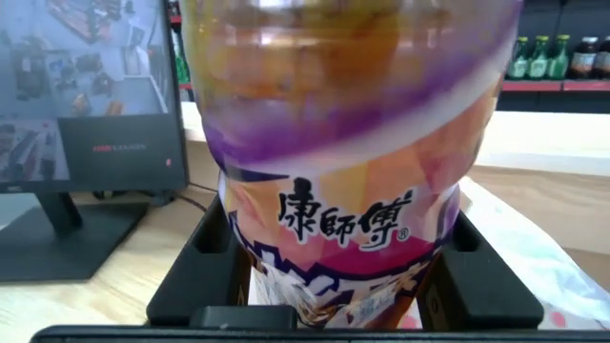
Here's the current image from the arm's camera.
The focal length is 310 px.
(1) Tell me which of the bag at pixel column 534, row 247 and the bottle at pixel column 348, row 162 is more distant from the lens.
a. the bottle
b. the bag
Solution: b
(2) Please estimate how far the bottle at pixel column 348, row 162 lies from the bag at pixel column 534, row 247.
a. 6.2 inches
b. 9.8 inches
c. 4.0 inches
d. 2.5 inches
Solution: b
(3) Which of the two, the point at column 35, row 217 or the point at column 136, row 173, is further from the camera?
a. the point at column 136, row 173
b. the point at column 35, row 217
Solution: b
(4) what depth is the point at column 265, row 72 at
a. 3.3 inches
b. 2.0 inches
Solution: b
(5) Ranking the point at column 305, row 254 and the point at column 83, row 111 by distance from the camera, which comes out farther?
a. the point at column 83, row 111
b. the point at column 305, row 254
Solution: a
